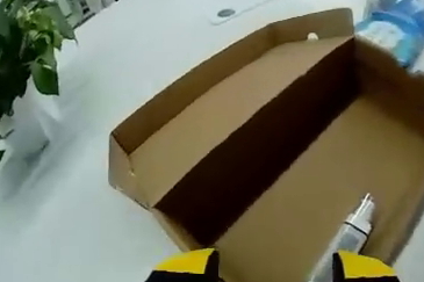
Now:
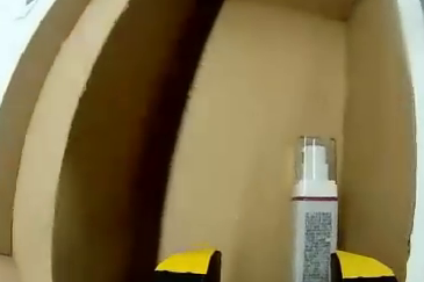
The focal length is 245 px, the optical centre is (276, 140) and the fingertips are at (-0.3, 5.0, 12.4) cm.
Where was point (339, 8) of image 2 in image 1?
out of view
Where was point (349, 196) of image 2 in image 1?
[376, 241]
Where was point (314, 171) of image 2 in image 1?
[362, 213]
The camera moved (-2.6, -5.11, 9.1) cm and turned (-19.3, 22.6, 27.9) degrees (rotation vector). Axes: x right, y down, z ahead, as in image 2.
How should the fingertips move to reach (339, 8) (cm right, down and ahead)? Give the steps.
Same point in image 1: out of view, so can't triangulate
Depth ≈ 20.2 cm
Right of the camera ≈ 6.0 cm
Down from the camera ≈ -12.5 cm
From the fingertips = (right, down, depth) - fingertips = (6.0, -12.5, 20.2) - (-0.3, 5.0, 12.4) = (6.3, -17.5, 7.8) cm
If I closed now, would that point be between the fingertips? no
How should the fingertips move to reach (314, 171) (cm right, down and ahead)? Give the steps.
Same point in image 1: (362, 213)
Lens distortion: large, but it mostly cancels out here
Without the rotation = (362, 213) rotated by (19.3, -22.6, -27.9) degrees = (267, 107)
Disparity in y = 107 - 171 = -64 px
Pixels from centre = 107 - 140 = -33 px
Depth = (focal length · move down - pixels from centre · move ahead) / disparity = (245 · (-5.11) - (-33) · 9.1) / (-64) = (-1251.95 - (-300.3)) / (-64) = -951.65 / (-64) = 14.9 cm
Right of the camera = (x - centre x) · depth / focal length = (314 - 276) · 14.9 / 245 = 2.3 cm
Down from the camera = (y - centre y) · depth / focal length = (171 - 140) · 14.9 / 245 = 1.9 cm
From the fingertips = (right, down, depth) - fingertips = (2.3, 1.9, 14.9) - (-0.3, 5.0, 12.4) = (2.6, -3.1, 2.5) cm
If I closed now, would that point be between the fingertips? no
